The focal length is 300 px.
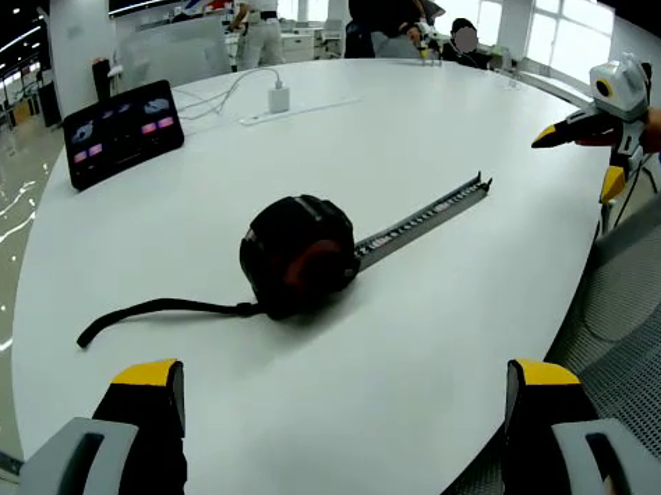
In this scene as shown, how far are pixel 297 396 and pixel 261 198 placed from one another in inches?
9.34

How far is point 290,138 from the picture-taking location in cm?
47.6

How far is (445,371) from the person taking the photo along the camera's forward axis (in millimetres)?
196

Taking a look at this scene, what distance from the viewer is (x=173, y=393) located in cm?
7.5

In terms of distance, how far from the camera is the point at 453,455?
0.493 ft

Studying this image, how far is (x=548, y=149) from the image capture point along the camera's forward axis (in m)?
0.530

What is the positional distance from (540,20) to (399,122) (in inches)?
205.10

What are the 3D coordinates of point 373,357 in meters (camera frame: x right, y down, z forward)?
(0.030, 0.083, 0.208)

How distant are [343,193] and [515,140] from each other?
0.477 m

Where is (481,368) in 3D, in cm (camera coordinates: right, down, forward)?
(11.6, 9.8, 19.5)

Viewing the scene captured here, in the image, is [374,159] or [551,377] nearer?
[551,377]

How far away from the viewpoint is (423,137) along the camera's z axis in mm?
500

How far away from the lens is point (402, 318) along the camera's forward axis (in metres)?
0.233

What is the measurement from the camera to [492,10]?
3.266m

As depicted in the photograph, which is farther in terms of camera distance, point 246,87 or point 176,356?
point 246,87

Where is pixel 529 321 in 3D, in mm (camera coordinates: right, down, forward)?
(181, 72, 221)

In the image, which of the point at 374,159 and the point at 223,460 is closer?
the point at 223,460

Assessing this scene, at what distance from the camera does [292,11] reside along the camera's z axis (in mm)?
5010

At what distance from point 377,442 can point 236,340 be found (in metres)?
0.128

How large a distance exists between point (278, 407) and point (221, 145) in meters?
0.425

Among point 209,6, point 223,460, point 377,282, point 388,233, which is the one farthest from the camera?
point 209,6

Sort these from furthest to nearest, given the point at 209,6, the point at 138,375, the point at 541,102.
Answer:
the point at 209,6 → the point at 541,102 → the point at 138,375

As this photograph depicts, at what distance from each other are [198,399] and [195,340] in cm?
5.0
